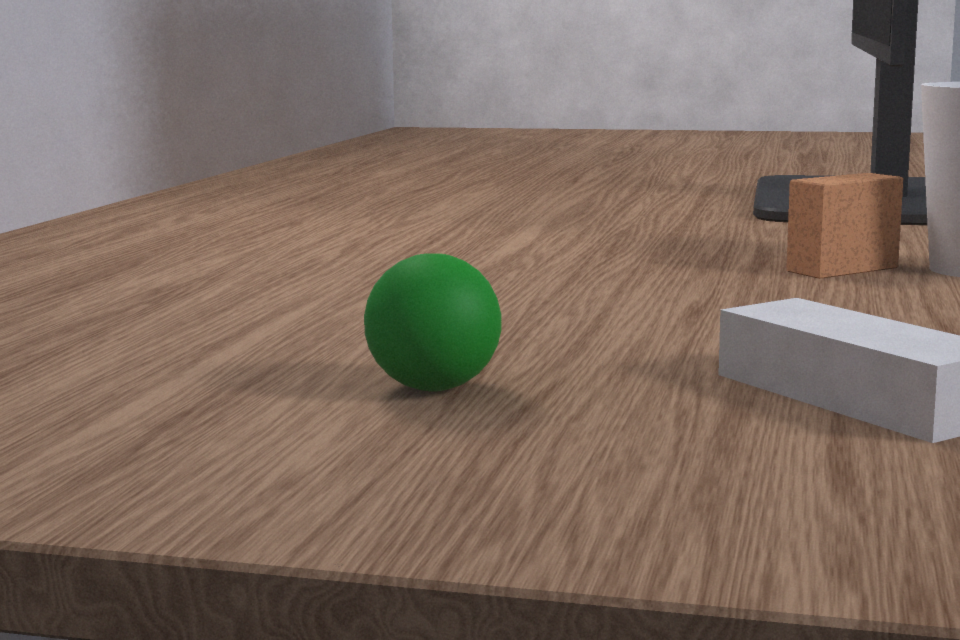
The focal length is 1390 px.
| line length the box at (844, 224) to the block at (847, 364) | 29.3 cm |
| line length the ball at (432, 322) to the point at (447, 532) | 14.0 cm |
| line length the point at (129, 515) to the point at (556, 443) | 15.4 cm |
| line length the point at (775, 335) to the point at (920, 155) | 98.4 cm |
